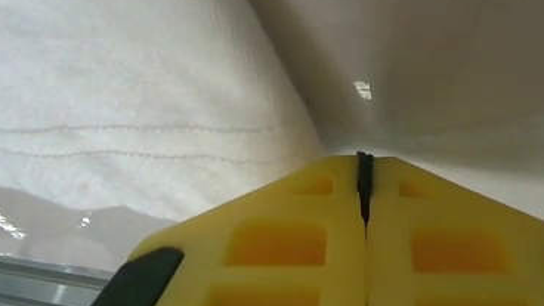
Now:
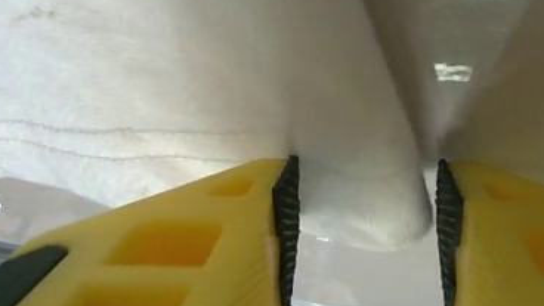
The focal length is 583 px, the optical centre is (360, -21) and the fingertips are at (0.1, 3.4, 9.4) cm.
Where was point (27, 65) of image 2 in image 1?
out of view
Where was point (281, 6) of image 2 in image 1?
[175, 0]
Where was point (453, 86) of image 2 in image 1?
[340, 66]
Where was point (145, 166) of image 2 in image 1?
[82, 161]
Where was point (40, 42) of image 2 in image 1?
out of view
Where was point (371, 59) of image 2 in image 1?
[262, 45]
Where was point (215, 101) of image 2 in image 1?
[133, 96]
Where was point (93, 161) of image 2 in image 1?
[38, 160]
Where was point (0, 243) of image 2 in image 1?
out of view
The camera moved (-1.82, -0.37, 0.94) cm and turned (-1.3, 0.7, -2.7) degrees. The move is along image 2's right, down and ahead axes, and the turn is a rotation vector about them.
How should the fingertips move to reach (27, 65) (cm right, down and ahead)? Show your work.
Same point in image 1: out of view, so can't triangulate
Depth ≈ 10.8 cm
Right of the camera = (x - centre x) · depth / focal length = (27 - 360) · 10.8 / 583 = -6.2 cm
Down from the camera = (y - centre y) · depth / focal length = (65 - (-21)) · 10.8 / 583 = 1.6 cm
From the fingertips = (right, down, depth) - fingertips = (-6.2, 1.6, 10.8) - (0.1, 3.4, 9.4) = (-6.3, -1.8, 1.4) cm
Between the fingers? no
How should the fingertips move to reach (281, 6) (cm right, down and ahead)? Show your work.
Same point in image 1: (175, 0)
Lens distortion: small
Corrected for the turn = (175, 0) rotated by (1.3, -0.7, 2.7) degrees = (167, -22)
Parallax in x = 167 - 281 = -114 px
Pixels from centre = 167 - 360 = -193 px
Depth = (focal length · move right - pixels from centre · move ahead) / parallax = (583 · (-1.82) - (-193) · 0.94) / (-114) = (-1061.06 - (-181.42)) / (-114) = -879.64 / (-114) = 7.7 cm
Right of the camera = (x - centre x) · depth / focal length = (281 - 360) · 7.7 / 583 = -1.0 cm
Down from the camera = (y - centre y) · depth / focal length = (6 - (-21)) · 7.7 / 583 = 0.4 cm
From the fingertips = (right, down, depth) - fingertips = (-1.0, 0.4, 7.7) - (0.1, 3.4, 9.4) = (-1.1, -3.0, -1.7) cm
Between the fingers? no
